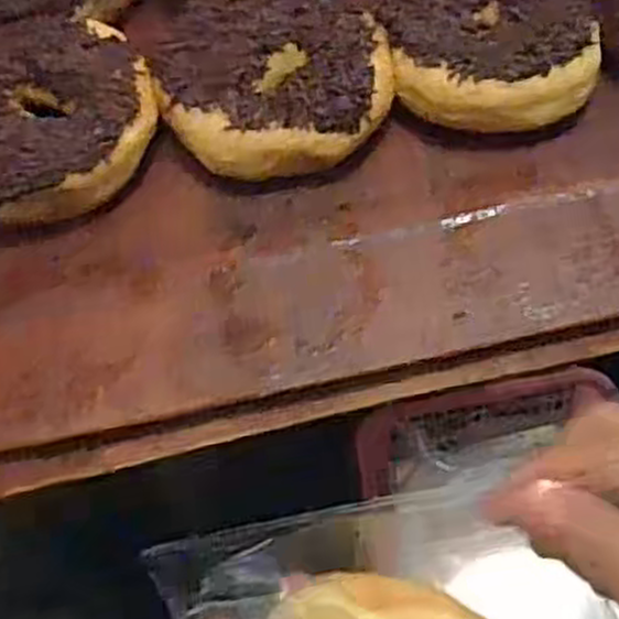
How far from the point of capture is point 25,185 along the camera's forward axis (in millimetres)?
342

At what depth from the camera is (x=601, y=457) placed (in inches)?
9.84

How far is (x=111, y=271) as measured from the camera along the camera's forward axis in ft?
1.17

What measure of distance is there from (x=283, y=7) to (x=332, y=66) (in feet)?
0.13

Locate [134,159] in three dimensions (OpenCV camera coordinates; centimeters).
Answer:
(-6.9, -6.1, 35.8)

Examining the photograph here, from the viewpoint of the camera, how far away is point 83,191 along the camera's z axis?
1.140 feet

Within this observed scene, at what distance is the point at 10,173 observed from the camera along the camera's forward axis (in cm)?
34.1

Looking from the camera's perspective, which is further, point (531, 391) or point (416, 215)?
point (531, 391)

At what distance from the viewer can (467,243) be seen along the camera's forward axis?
0.34 meters

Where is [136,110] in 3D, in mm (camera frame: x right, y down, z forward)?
(-70, -80, 357)

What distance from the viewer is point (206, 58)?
35.5 cm

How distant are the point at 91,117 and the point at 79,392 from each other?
4.17 inches

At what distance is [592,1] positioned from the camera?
349 millimetres

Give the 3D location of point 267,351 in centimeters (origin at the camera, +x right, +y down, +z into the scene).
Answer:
(-1.5, 1.5, 33.7)

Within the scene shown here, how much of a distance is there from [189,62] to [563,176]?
0.520ft

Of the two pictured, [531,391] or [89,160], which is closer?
[89,160]

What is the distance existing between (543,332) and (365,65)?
0.410 feet

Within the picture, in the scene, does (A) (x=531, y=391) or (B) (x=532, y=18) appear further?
(A) (x=531, y=391)

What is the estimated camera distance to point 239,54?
0.36 m

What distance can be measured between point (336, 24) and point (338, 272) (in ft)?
0.34

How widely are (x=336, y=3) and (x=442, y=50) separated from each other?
0.176ft
